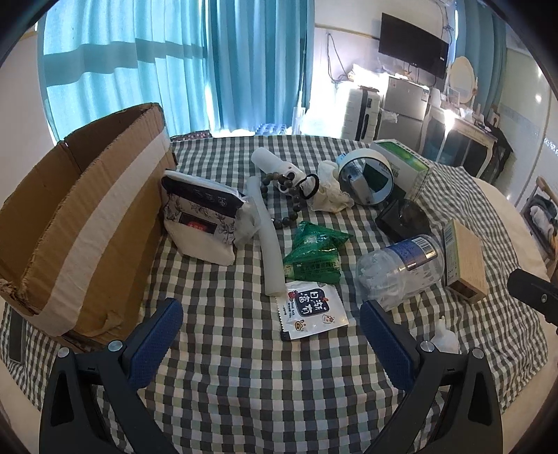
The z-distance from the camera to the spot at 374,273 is 17.6 cm.
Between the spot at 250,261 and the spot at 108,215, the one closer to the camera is the spot at 108,215.
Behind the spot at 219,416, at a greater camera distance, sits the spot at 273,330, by 5.9 cm.
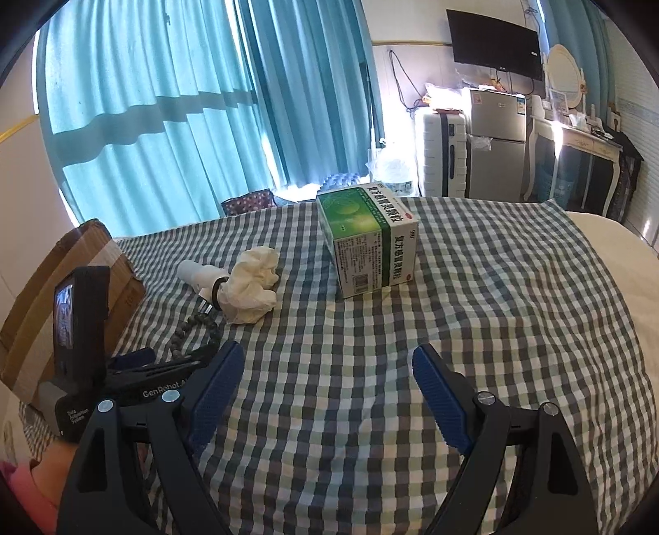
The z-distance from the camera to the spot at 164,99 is 79.2 cm.
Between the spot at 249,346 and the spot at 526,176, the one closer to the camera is the spot at 249,346.
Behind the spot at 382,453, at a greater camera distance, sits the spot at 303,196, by 173.2 cm.
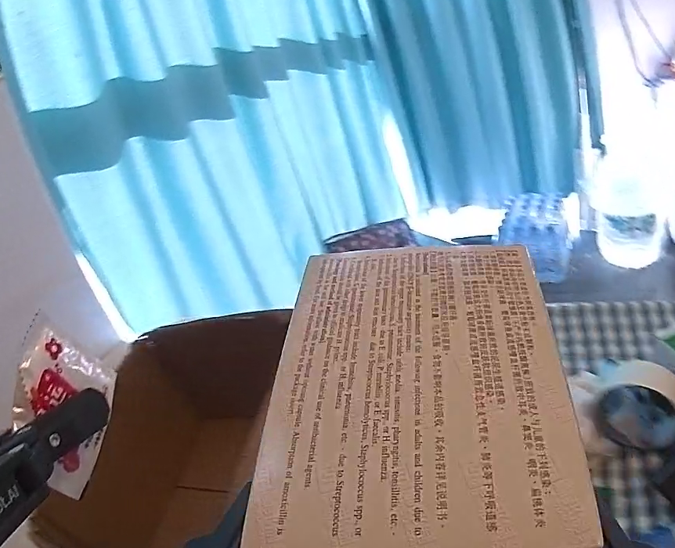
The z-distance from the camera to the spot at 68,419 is 16.8 cm.
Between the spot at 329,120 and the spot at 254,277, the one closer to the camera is the spot at 254,277.
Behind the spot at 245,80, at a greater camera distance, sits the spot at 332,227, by 55.0 cm.
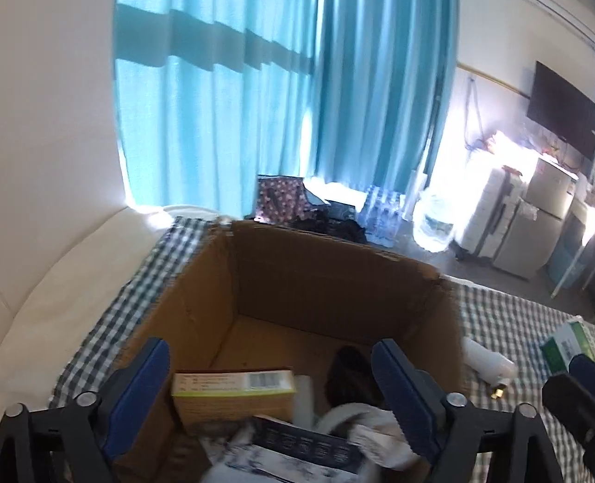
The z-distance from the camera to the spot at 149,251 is 39.8 cm.
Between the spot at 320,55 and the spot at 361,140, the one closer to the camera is the spot at 320,55.
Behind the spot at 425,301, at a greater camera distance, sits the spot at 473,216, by 117.2 cm.
